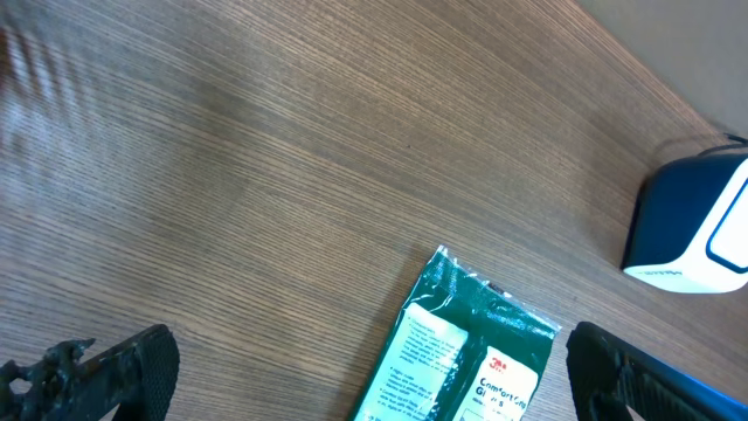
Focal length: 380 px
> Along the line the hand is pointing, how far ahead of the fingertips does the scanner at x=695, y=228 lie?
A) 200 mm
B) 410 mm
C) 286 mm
A) 200 mm
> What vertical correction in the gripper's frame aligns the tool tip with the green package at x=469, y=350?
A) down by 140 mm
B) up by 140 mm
A) down by 140 mm
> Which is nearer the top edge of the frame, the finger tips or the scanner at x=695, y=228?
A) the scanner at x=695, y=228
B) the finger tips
A) the scanner at x=695, y=228
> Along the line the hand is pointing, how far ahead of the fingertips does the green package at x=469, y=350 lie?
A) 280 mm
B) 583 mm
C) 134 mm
C) 134 mm
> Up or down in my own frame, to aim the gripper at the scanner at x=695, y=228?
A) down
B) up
A) down
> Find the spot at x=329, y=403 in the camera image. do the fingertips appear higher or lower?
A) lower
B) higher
B) higher
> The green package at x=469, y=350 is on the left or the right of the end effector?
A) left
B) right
B) right
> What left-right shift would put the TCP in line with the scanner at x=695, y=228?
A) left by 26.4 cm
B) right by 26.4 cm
B) right by 26.4 cm
